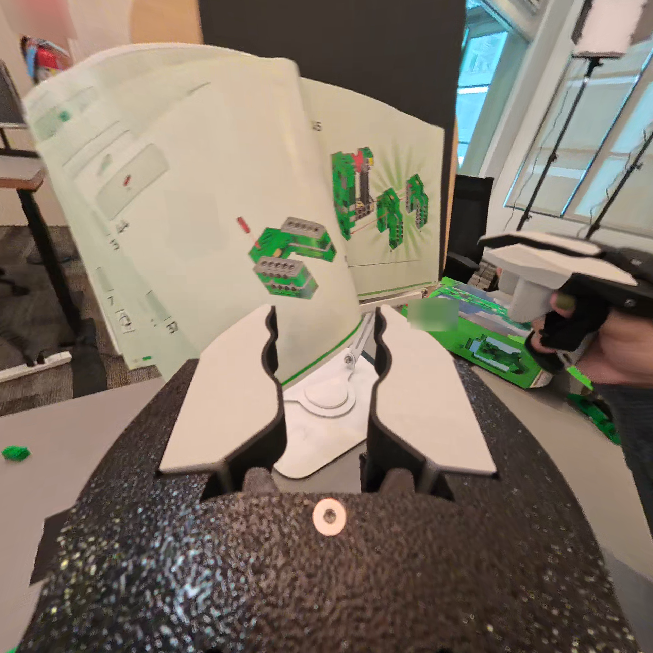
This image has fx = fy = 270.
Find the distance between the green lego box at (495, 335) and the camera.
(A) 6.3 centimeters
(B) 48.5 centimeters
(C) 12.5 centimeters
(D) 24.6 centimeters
(B) 48.5 centimeters
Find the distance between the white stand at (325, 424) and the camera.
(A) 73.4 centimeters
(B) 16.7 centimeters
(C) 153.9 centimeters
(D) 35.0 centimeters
(D) 35.0 centimeters
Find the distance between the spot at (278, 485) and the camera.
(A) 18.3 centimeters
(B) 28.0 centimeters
(B) 28.0 centimeters
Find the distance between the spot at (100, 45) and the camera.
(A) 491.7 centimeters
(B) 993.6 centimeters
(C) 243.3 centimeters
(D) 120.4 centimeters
(D) 120.4 centimeters
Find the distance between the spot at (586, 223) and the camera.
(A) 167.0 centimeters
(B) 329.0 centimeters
(B) 329.0 centimeters
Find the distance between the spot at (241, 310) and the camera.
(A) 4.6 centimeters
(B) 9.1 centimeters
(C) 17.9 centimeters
(C) 17.9 centimeters
